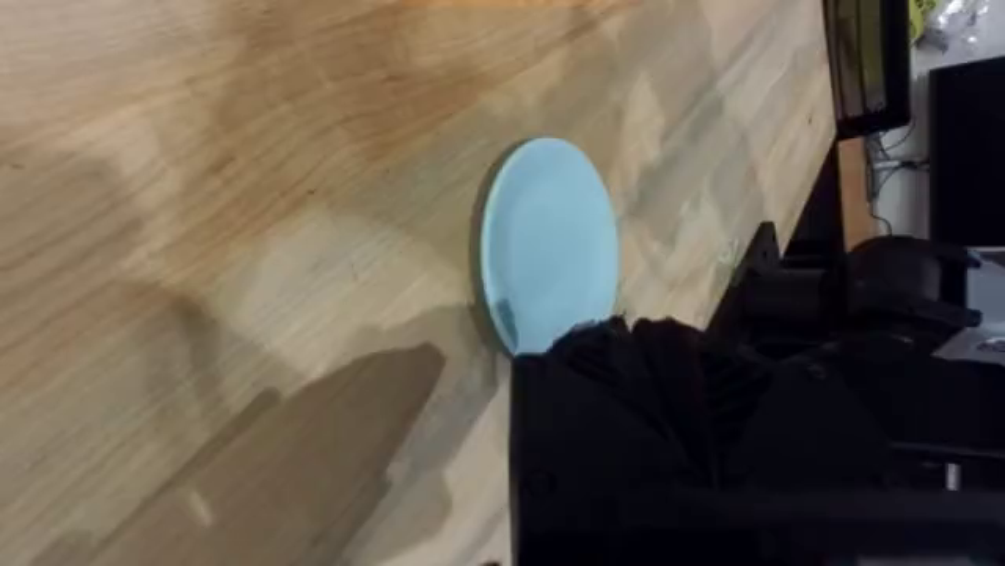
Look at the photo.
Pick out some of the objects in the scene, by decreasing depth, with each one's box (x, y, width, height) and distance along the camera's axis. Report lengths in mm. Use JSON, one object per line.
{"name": "black monitor", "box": [930, 58, 75, 189], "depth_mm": 1772}
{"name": "black monitor", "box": [824, 0, 87, 138], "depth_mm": 1087}
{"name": "light blue plate", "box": [481, 138, 138, 216], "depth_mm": 283}

